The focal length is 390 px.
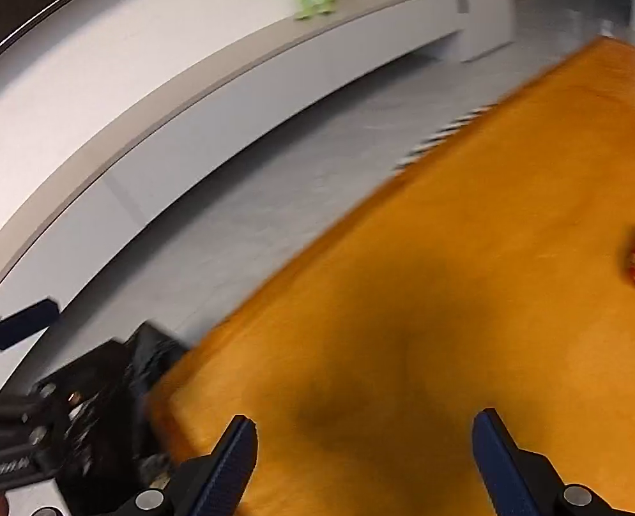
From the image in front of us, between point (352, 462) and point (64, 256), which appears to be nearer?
point (352, 462)

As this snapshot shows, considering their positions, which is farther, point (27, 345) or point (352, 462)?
point (27, 345)

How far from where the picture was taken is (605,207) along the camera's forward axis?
0.224 m

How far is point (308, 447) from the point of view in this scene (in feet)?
0.585

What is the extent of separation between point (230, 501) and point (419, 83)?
1.435 meters

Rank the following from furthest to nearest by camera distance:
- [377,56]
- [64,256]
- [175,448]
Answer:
[377,56] > [64,256] > [175,448]

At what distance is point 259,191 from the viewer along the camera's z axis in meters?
1.082

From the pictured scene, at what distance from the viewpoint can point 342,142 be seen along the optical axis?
1.133m

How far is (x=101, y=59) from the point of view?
0.845 m

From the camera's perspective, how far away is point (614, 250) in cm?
20.1

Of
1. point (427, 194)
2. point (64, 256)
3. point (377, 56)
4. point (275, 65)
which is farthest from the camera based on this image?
point (377, 56)

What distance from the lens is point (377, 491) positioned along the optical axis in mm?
156

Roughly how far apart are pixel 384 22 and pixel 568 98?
880 millimetres

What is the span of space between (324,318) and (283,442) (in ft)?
0.245

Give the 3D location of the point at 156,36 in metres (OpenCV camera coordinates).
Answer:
(-0.457, -0.633, 0.909)

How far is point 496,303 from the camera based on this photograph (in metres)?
0.201

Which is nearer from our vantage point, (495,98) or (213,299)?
(213,299)

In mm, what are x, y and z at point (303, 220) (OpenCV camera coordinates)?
(-34, -90, 948)

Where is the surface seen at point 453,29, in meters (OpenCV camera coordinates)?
(0.454, -0.849, 1.192)

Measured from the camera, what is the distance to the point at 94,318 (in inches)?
38.51

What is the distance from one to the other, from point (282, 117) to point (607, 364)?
3.200ft

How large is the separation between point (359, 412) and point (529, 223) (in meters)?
0.162

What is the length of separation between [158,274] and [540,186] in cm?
94.9
